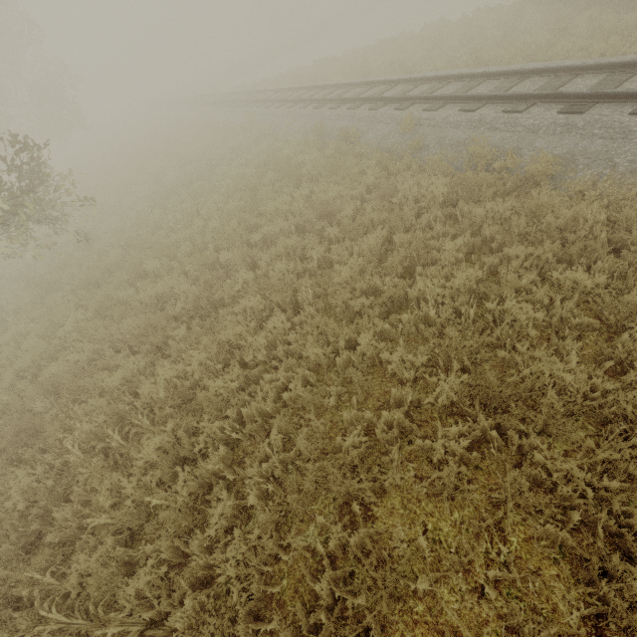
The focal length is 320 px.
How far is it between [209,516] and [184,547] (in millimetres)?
431

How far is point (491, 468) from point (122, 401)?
5.53 m

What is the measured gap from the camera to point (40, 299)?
377 inches

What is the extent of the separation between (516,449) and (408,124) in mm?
8470

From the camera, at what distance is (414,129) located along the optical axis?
348 inches

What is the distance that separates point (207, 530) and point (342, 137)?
33.9 ft

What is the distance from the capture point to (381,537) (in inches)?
127

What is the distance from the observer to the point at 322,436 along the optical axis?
4160 millimetres

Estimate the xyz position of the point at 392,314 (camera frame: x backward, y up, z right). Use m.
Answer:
(-4.73, 0.07, 1.10)

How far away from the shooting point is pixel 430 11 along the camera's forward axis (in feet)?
102

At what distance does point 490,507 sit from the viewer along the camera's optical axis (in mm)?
3127

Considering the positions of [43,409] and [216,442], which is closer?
[216,442]

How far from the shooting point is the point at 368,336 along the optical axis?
4.52 metres

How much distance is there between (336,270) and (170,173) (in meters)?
12.7

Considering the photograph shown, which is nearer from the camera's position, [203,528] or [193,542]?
[193,542]

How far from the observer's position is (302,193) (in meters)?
8.66

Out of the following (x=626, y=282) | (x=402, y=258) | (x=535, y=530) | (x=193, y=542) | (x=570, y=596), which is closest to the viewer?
(x=570, y=596)

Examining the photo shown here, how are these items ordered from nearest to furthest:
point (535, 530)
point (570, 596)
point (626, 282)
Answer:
point (570, 596) < point (535, 530) < point (626, 282)

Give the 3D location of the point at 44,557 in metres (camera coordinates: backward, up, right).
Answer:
(-3.74, -2.81, -3.22)

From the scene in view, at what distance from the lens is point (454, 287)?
4781 mm

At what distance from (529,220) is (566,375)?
287 cm

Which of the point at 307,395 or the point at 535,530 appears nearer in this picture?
the point at 535,530
